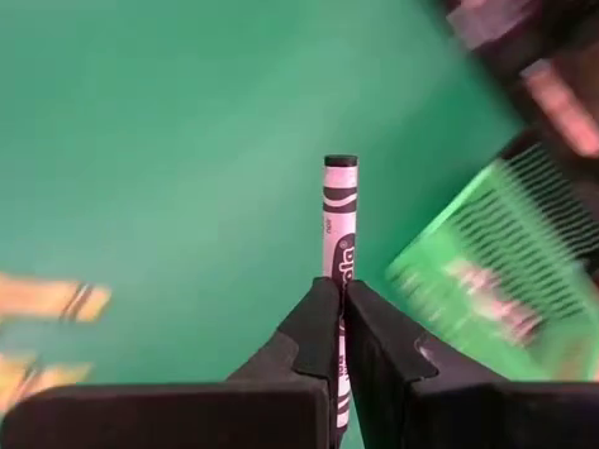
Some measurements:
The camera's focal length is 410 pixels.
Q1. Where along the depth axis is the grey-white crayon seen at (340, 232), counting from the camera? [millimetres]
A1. 102 mm

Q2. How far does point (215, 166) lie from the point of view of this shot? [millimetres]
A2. 267 mm

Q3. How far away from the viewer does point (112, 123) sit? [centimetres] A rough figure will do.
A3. 24 cm

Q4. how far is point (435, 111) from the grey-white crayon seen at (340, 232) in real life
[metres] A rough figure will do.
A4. 0.33 m

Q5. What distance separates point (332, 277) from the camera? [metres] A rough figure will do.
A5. 0.11 m

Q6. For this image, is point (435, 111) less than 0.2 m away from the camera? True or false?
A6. False

